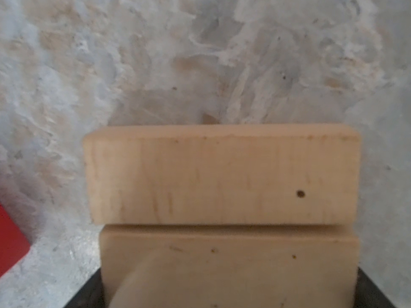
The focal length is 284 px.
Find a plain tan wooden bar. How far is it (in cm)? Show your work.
Position in the image: (229, 269)
Endpoints: (101, 267), (357, 273)
Size in pixels = sqrt((357 - 101)^2 + (273 - 267)^2) = 256 px
Real size: about 7.3 cm
Distance = focal length * real size / size in pixels = 284 * 7.3 / 256 = 8.1 cm
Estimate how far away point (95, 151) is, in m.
0.08
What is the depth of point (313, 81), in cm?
8.7
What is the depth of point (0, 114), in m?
0.09
